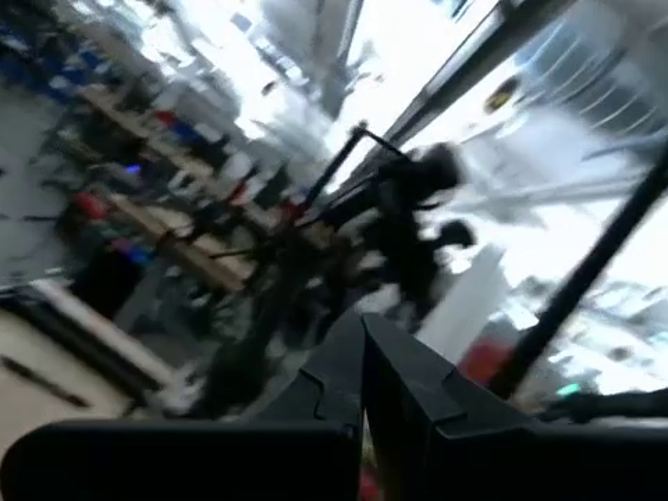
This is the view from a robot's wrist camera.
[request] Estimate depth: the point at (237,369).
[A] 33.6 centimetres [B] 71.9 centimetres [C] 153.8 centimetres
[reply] B
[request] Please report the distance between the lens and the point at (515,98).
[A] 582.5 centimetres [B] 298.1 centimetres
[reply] B
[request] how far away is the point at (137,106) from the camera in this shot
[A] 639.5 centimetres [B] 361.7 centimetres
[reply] B
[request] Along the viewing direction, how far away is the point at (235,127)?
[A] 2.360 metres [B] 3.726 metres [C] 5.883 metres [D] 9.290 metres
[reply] B
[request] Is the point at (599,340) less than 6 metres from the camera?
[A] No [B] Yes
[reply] B
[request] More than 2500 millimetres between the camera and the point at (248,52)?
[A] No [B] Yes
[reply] B
